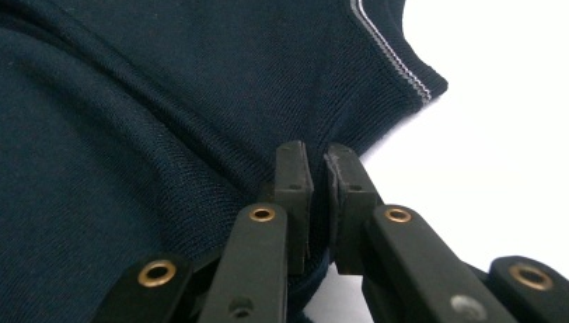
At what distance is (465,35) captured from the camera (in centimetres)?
19.3

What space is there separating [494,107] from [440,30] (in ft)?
0.213

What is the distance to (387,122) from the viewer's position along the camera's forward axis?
5.96 inches

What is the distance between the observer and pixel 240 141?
0.517ft

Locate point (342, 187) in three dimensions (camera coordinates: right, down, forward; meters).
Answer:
(0.016, 0.007, 0.083)

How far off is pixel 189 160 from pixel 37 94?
0.364 feet

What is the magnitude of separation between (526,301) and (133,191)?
0.156m

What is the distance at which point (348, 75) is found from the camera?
158 mm

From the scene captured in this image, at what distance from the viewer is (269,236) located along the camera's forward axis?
6.6 centimetres

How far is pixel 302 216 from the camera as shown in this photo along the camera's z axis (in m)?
0.082

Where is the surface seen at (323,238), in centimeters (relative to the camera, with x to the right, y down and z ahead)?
(1.3, 2.6, 10.6)

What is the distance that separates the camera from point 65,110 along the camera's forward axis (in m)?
0.176

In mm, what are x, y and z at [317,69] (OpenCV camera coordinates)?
(18, -51, 168)

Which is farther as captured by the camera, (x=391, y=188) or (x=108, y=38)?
(x=108, y=38)

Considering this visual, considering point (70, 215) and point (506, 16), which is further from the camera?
point (506, 16)

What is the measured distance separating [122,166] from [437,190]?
0.530 ft

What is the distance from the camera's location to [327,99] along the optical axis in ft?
0.497

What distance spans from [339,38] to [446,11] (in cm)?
9.3

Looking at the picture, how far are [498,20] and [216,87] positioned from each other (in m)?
0.190

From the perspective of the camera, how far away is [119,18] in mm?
199

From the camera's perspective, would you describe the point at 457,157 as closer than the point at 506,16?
Yes
